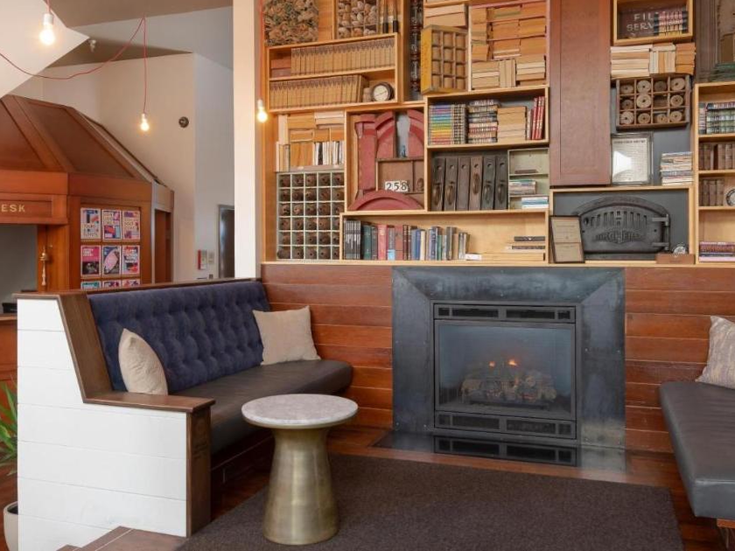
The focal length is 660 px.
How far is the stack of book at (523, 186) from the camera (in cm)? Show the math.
Edge pixels: (508, 187), (537, 186)
True size ≈ 19.8 cm
Size in pixels = √((537 - 508)² + (187 - 186)²) = 29 px
Depth = focal length · true size / size in pixels = 660 · 19.8 / 29 = 450.6 cm
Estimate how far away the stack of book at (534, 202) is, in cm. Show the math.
Edge pixels: (519, 203), (548, 201)
True size ≈ 19.9 cm
Size in pixels = √((548 - 519)² + (203 - 201)²) = 29 px
Depth = focal length · true size / size in pixels = 660 · 19.9 / 29 = 452.9 cm
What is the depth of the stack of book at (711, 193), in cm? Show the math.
Edge pixels: (711, 177), (711, 206)
True size ≈ 18.1 cm
Size in pixels = 206 - 177 = 29 px
Depth = focal length · true size / size in pixels = 660 · 18.1 / 29 = 411.9 cm
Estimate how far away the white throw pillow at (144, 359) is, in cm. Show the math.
Edge pixels: (128, 329), (140, 394)
True size ≈ 29.6 cm
Size in pixels = √((140 - 128)² + (394 - 329)²) = 66 px
Depth = focal length · true size / size in pixels = 660 · 29.6 / 66 = 296.0 cm
